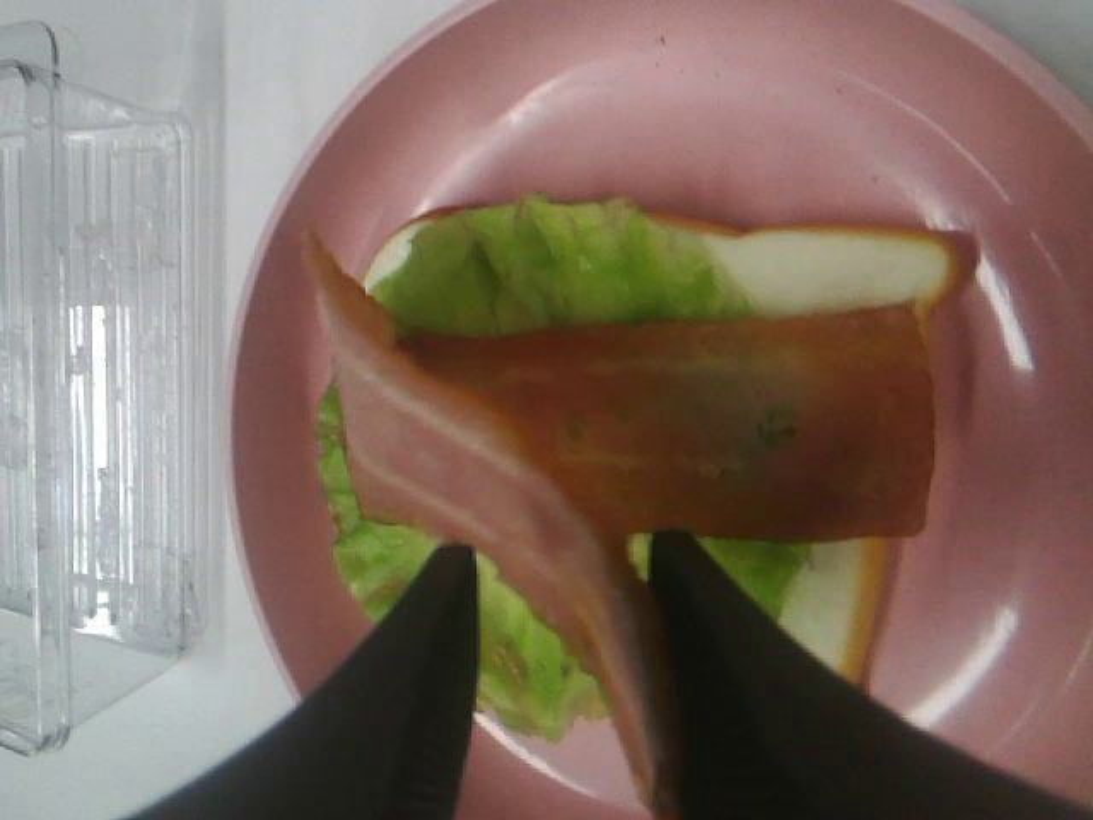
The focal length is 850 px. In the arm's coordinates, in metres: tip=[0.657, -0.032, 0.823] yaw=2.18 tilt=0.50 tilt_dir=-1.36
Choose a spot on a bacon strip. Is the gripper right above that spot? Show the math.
Bacon strip: pixel (745, 427)
Going straight down, the gripper lands at: (660, 499)
Error right in the picture ~ 0.016 m
Error up in the picture ~ 0.016 m
Picture right, in the arm's axes = (cos(yaw), sin(yaw)) = (cos(2.18), sin(2.18)) = (-0.572, 0.820)
Picture up, in the arm's axes = (-sin(yaw), cos(yaw)) = (-0.820, -0.572)
Move = error right * picture right + error up * picture up = 0.016 * (-0.572, 0.820) + 0.016 * (-0.820, -0.572) = (-0.022, 0.004) m
Target = tip + move = (0.657, -0.032) + (-0.022, 0.004) = (0.635, -0.028) m
Length of the move = sqrt((-0.022)**2 + 0.004**2) = 0.022 m
Lined up (within 0.02 m)? 0.022 >= 0.02, so no
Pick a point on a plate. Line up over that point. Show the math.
Plate: pixel (742, 111)
Going straight down, the gripper lands at: (660, 499)
Error right in the picture ~ 0.004 m
Error up in the picture ~ 0.076 m
Picture right, in the arm's axes = (cos(yaw), sin(yaw)) = (cos(2.18), sin(2.18)) = (-0.572, 0.820)
Picture up, in the arm's axes = (-sin(yaw), cos(yaw)) = (-0.820, -0.572)
Move = error right * picture right + error up * picture up = 0.004 * (-0.572, 0.820) + 0.076 * (-0.820, -0.572) = (-0.065, -0.040) m
Target = tip + move = (0.657, -0.032) + (-0.065, -0.040) = (0.592, -0.072) m
Length of the move = sqrt((-0.065)**2 + (-0.040)**2) = 0.076 m
Already lined up (within 0.02 m)? 0.076 >= 0.02, so no
